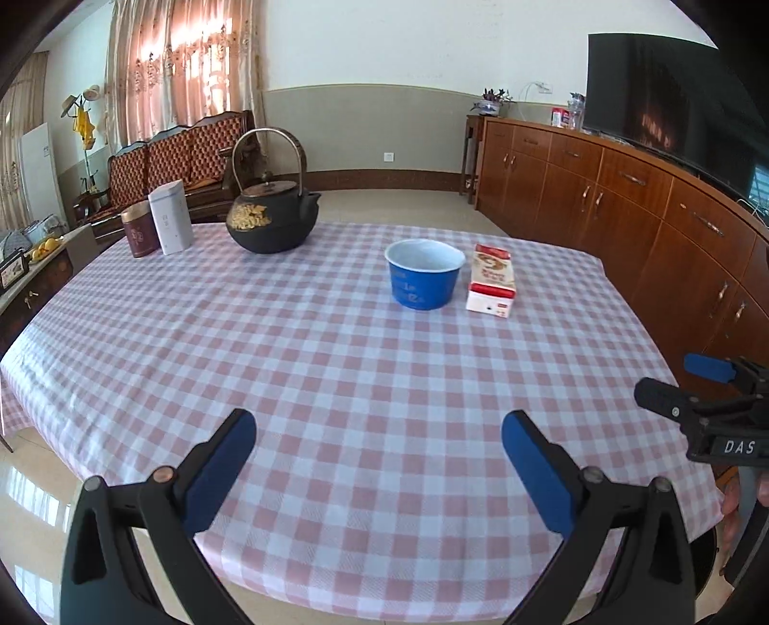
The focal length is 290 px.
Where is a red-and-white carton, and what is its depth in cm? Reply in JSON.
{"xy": [493, 280], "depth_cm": 29.8}
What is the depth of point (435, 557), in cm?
13.1
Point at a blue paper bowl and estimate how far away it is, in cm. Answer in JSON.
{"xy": [424, 280], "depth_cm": 28.5}
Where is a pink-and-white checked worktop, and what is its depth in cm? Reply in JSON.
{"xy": [337, 385], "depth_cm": 23.6}
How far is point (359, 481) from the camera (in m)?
0.172
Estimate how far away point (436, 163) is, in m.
2.314
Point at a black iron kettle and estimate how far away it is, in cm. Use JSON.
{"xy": [272, 217], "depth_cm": 36.8}
